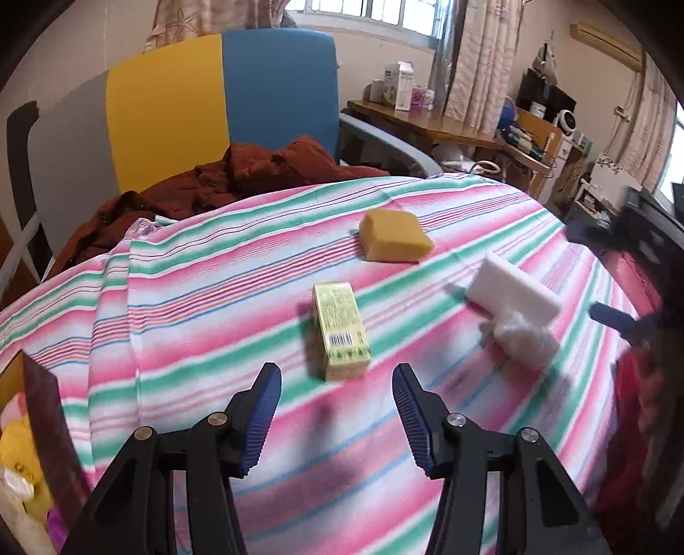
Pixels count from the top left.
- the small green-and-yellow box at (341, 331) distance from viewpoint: 7 inches
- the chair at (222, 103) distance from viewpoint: 22 inches
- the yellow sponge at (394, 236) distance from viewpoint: 10 inches
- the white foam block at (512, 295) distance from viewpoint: 8 inches
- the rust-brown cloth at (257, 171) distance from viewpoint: 16 inches
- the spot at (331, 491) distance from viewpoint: 5 inches
